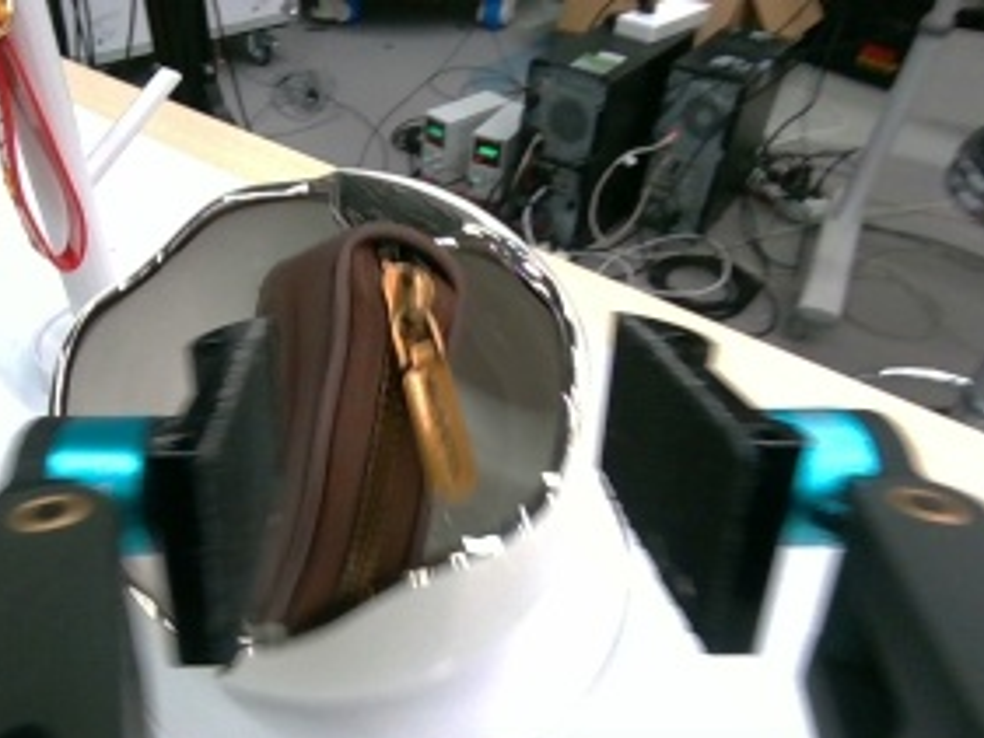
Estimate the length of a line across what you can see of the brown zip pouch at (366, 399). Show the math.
Actual size ~ 7.2 cm
Endpoints: (360, 603), (372, 225)
Size in pixels = sqrt((372 - 360)**2 + (603 - 225)**2) = 378 px
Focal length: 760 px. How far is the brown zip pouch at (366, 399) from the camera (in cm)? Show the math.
Depth = focal length * actual size / size in pixels = 760 * 7.2 / 378 = 14.5 cm
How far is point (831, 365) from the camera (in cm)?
128.4
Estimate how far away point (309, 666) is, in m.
0.160
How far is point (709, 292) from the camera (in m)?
1.425
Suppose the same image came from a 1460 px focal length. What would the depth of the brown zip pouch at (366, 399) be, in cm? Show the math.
Depth = focal length * actual size / size in pixels = 1460 * 7.2 / 378 = 27.8 cm
